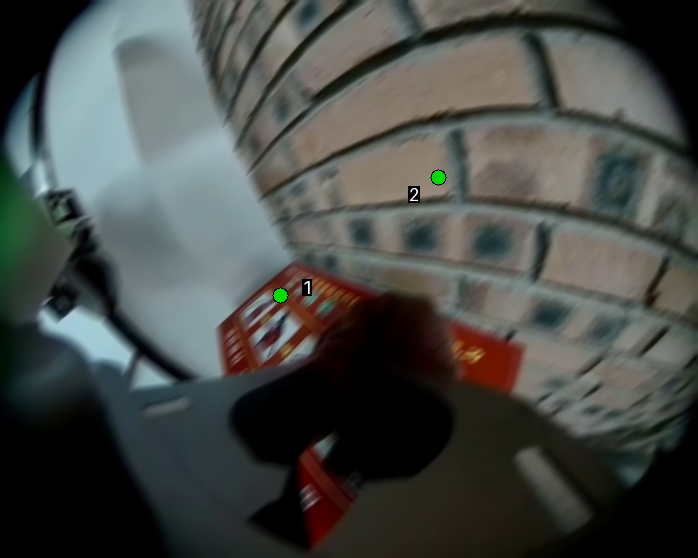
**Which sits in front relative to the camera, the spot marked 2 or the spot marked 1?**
the spot marked 2

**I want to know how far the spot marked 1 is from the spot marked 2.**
25.5 cm

